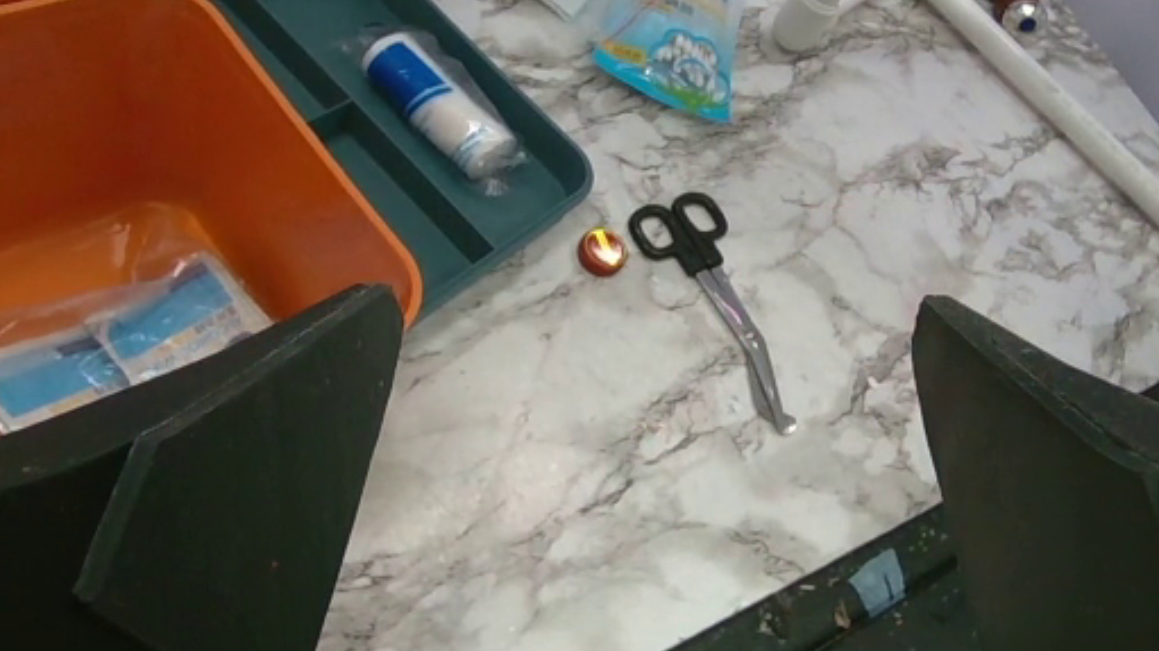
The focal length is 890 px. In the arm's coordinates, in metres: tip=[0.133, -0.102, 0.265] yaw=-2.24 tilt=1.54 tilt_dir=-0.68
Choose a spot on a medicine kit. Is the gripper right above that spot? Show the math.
Medicine kit: pixel (110, 105)
Where the gripper would land: (388, 638)
Offset right in the picture ~ -0.149 m
Offset up in the picture ~ 0.161 m
Picture right, in the arm's axes = (cos(yaw), sin(yaw)) = (cos(-2.24), sin(-2.24)) = (-0.620, -0.784)
Picture up, in the arm's axes = (-sin(yaw), cos(yaw)) = (0.784, -0.620)
Move = offset right * picture right + offset up * picture up = -0.149 * (-0.620, -0.784) + 0.161 * (0.784, -0.620) = (0.219, 0.017) m
Goal = tip + move = (0.133, -0.102) + (0.219, 0.017) = (0.352, -0.085) m
Length of the move = sqrt(0.219**2 + 0.017**2) = 0.220 m
Lined up (within 0.02 m)? 0.220 >= 0.02, so no
